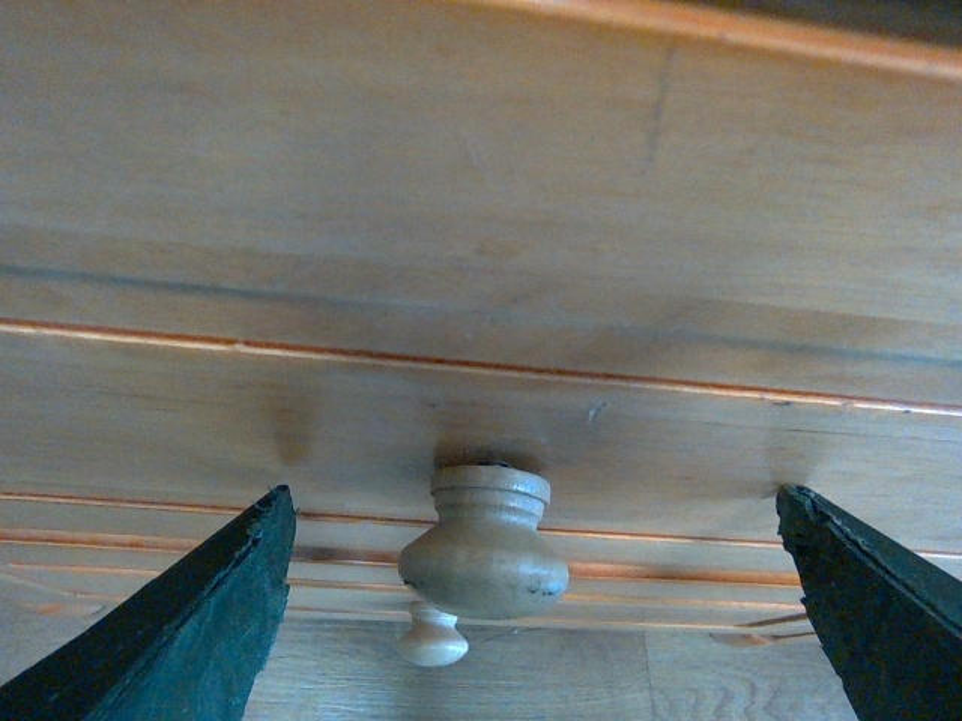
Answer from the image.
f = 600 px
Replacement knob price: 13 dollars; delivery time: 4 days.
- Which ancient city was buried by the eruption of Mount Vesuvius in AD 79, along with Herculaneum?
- Pompeii
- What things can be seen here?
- Wooden drawer fronts, two round knobs, a wood-look floor and two dark gripper fingers.
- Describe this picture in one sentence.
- A close view looking down the front of a piece of wooden furniture with round knobs, with two dark gripper fingers reaching in from the lower corners.
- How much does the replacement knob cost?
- The replacement knob costs 13 dollars.
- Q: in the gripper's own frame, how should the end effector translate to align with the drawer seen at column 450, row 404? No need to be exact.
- 1cm left and 3cm up.
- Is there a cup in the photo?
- No, there is no cup in view.
